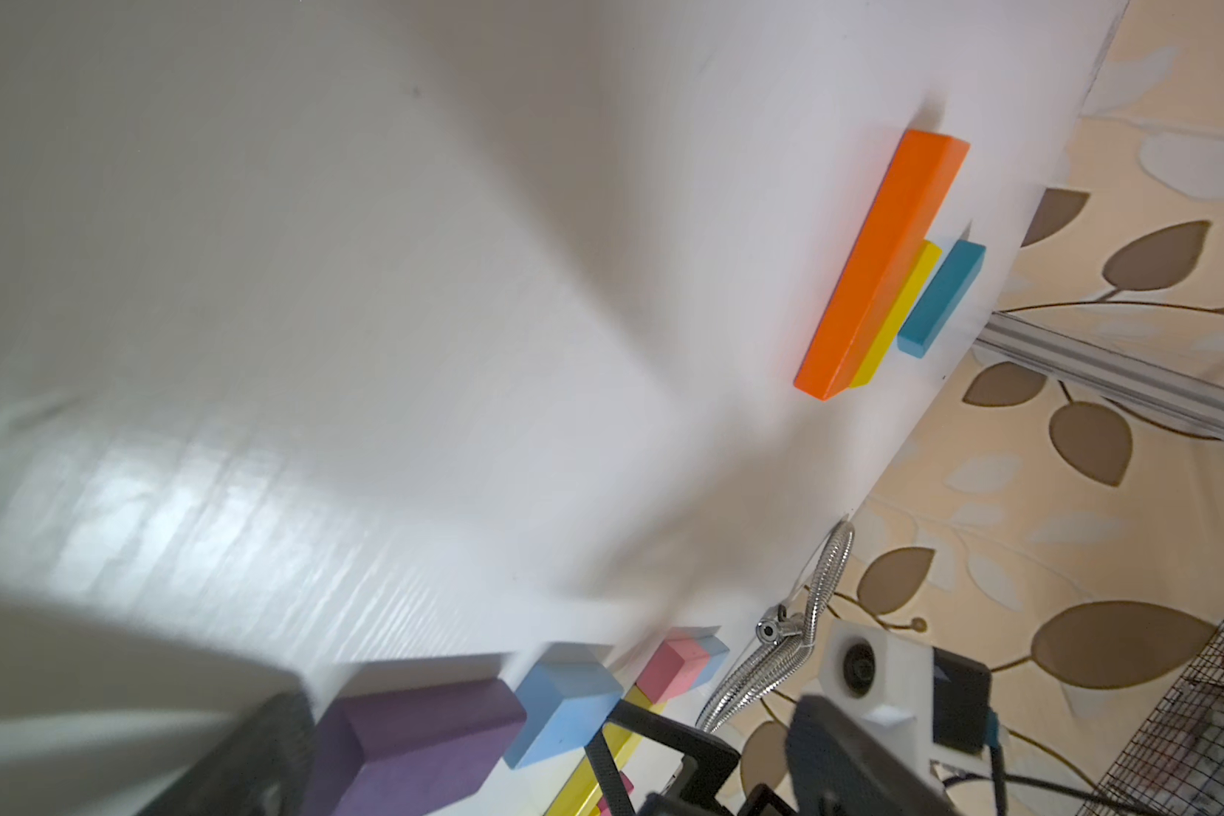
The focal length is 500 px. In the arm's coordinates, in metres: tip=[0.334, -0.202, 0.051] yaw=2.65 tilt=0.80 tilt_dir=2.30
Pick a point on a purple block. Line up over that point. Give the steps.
Purple block: pixel (412, 748)
Where the gripper would land: (448, 601)
Offset right in the picture ≈ -0.021 m
Offset up in the picture ≈ -0.016 m
Picture right, in the arm's axes = (cos(yaw), sin(yaw)) = (cos(2.65), sin(2.65)) = (-0.882, 0.472)
Picture up, in the arm's axes = (-sin(yaw), cos(yaw)) = (-0.472, -0.882)
Move = offset right × picture right + offset up × picture up = -0.021 × (-0.882, 0.472) + (-0.016) × (-0.472, -0.882) = (0.026, 0.004) m
New position = tip + move = (0.334, -0.202) + (0.026, 0.004) = (0.360, -0.198) m
Length of the move = √(0.026² + 0.004²) = 0.026 m
Lined up to begin with (within 0.02 m)? 0.026 ≥ 0.02, so no
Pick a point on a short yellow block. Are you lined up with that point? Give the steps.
Short yellow block: pixel (579, 797)
Where the gripper would land: (448, 601)
Offset right in the picture ≈ 0.042 m
Offset up in the picture ≈ -0.216 m
Picture right, in the arm's axes = (cos(yaw), sin(yaw)) = (cos(2.65), sin(2.65)) = (-0.882, 0.472)
Picture up, in the arm's axes = (-sin(yaw), cos(yaw)) = (-0.472, -0.882)
Move = offset right × picture right + offset up × picture up = 0.042 × (-0.882, 0.472) + (-0.216) × (-0.472, -0.882) = (0.065, 0.210) m
New position = tip + move = (0.334, -0.202) + (0.065, 0.210) = (0.399, 0.008) m
Length of the move = √(0.065² + 0.210²) = 0.220 m
Lined up (within 0.02 m)? 0.220 ≥ 0.02, so no
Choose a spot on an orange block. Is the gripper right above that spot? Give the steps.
Orange block: pixel (929, 157)
Where the gripper would land: (448, 601)
Offset right in the picture ≈ 0.186 m
Offset up in the picture ≈ 0.060 m
Picture right, in the arm's axes = (cos(yaw), sin(yaw)) = (cos(2.65), sin(2.65)) = (-0.882, 0.472)
Picture up, in the arm's axes = (-sin(yaw), cos(yaw)) = (-0.472, -0.882)
Move = offset right × picture right + offset up × picture up = 0.186 × (-0.882, 0.472) + 0.060 × (-0.472, -0.882) = (-0.192, 0.035) m
New position = tip + move = (0.334, -0.202) + (-0.192, 0.035) = (0.142, -0.167) m
Length of the move = √((-0.192)² + 0.035²) = 0.195 m
Lined up (within 0.02 m)? 0.195 ≥ 0.02, so no
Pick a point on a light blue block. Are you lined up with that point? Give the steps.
Light blue block: pixel (958, 271)
Where the gripper would land: (448, 601)
Offset right in the picture ≈ 0.336 m
Offset up in the picture ≈ -0.019 m, ignoring height (the point only appears above the landing spot because of the viewpoint)
Picture right, in the arm's axes = (cos(yaw), sin(yaw)) = (cos(2.65), sin(2.65)) = (-0.882, 0.472)
Picture up, in the arm's axes = (-sin(yaw), cos(yaw)) = (-0.472, -0.882)
Move = offset right × picture right + offset up × picture up = 0.336 × (-0.882, 0.472) + (-0.019) × (-0.472, -0.882) = (-0.287, 0.175) m
New position = tip + move = (0.334, -0.202) + (-0.287, 0.175) = (0.047, -0.027) m
Length of the move = √((-0.287)² + 0.175²) = 0.336 m
Lined up (within 0.02 m)? 0.336 ≥ 0.02, so no
